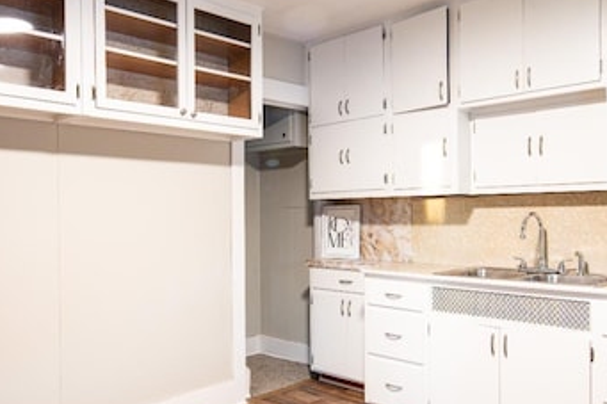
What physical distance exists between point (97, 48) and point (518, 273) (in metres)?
2.74

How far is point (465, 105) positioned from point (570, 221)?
3.03 feet

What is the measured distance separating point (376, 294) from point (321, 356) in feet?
3.17

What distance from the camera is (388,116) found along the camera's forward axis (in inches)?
160

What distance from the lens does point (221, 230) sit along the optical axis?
12.5 feet

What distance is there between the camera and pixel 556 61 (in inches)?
131

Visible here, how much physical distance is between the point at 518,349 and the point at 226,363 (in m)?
1.81

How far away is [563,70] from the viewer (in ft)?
10.8

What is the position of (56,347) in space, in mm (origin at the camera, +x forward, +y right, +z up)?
(2871, -1304, -768)

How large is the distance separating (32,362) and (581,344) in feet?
8.85

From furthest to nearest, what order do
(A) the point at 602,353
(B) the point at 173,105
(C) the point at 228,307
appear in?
(C) the point at 228,307, (B) the point at 173,105, (A) the point at 602,353

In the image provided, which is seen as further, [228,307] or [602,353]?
[228,307]

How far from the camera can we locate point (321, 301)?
436 cm

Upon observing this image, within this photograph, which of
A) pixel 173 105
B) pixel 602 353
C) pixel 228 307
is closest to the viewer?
pixel 602 353

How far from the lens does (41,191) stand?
2.89 metres

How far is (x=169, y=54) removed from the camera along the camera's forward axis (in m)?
3.28

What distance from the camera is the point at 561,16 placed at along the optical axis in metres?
3.33

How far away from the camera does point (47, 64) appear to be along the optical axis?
278 centimetres

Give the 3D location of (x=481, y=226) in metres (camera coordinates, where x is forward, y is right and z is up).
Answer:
(3.96, 1.17, -0.18)

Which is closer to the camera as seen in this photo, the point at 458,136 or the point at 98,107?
the point at 98,107

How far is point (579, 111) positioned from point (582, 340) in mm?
1295

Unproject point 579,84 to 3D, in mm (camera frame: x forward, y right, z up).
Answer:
(3244, 1431, 599)

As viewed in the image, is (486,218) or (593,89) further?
(486,218)
